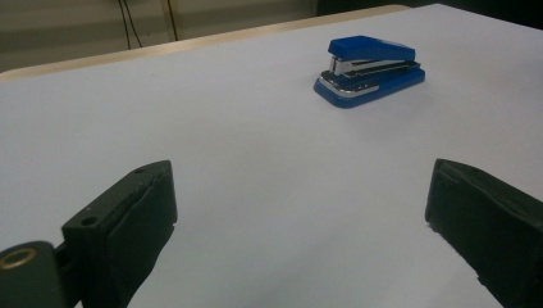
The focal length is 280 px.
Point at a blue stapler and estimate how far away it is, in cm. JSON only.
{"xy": [374, 69], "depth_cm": 29.6}
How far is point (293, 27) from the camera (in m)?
0.53
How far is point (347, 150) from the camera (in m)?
0.24
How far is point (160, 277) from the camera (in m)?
0.15
